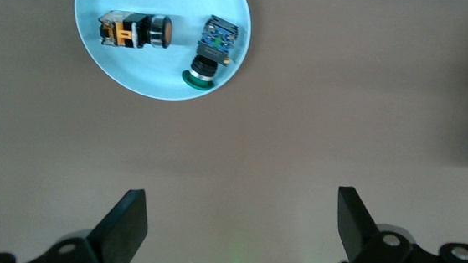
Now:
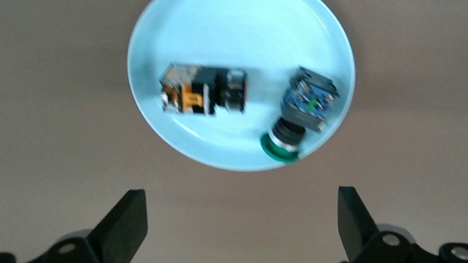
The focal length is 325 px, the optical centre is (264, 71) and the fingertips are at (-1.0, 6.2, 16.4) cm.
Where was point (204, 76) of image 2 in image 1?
[134, 18]
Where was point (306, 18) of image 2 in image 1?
out of view
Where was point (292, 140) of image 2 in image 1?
[206, 72]
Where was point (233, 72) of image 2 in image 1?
[157, 16]
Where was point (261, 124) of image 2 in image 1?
[184, 63]
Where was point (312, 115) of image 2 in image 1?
[218, 50]
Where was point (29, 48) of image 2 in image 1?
out of view
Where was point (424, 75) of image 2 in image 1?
[308, 24]
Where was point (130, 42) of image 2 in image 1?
out of view
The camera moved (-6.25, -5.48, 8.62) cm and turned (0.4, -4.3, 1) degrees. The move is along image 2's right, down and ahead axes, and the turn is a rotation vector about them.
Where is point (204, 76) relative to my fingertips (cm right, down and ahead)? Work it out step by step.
In image 1: (134, 18)
Lens distortion: small
Corrected for the turn = (134, 18) rotated by (-0.4, 4.3, -1) degrees = (161, 24)
Shift in y = 24 - 76 = -52 px
Pixels from centre = 24 - 71 = -47 px
Depth = (focal length * move down - pixels from centre * move ahead) / shift = (325 * (-5.48) - (-47) * 8.62) / (-52) = (-1781 - (-405.14)) / (-52) = -1375.86 / (-52) = 26.5 cm
Right of the camera = (x - centre x) * depth / focal length = (204 - 264) * 26.5 / 325 = -4.9 cm
Down from the camera = (y - centre y) * depth / focal length = (76 - 71) * 26.5 / 325 = 0.4 cm
Offset = (right, down, depth) - fingertips = (-4.9, 0.4, 26.5) - (-1.0, 6.2, 16.4) = (-3.9, -5.8, 10.1) cm
Between the fingers? no
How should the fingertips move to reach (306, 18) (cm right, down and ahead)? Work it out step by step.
In image 1: out of view, so can't triangulate
Depth ~ 25.7 cm
Right of the camera = (x - centre x) * depth / focal length = (306 - 264) * 25.7 / 325 = 3.3 cm
Down from the camera = (y - centre y) * depth / focal length = (18 - 71) * 25.7 / 325 = -4.2 cm
Offset = (right, down, depth) - fingertips = (3.3, -4.2, 25.7) - (-1.0, 6.2, 16.4) = (4.3, -10.4, 9.3) cm
Between the fingers? no
